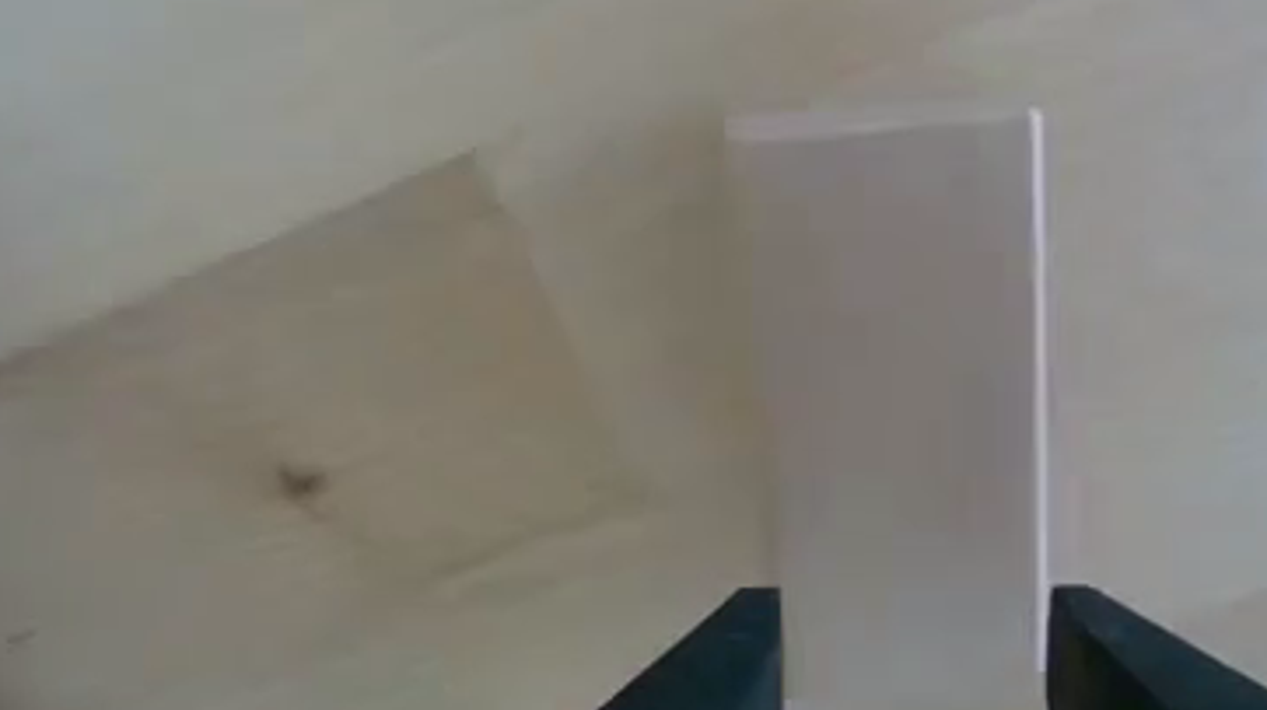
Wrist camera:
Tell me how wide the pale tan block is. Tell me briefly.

About 0.036 m across.

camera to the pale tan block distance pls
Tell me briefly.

0.147 m.

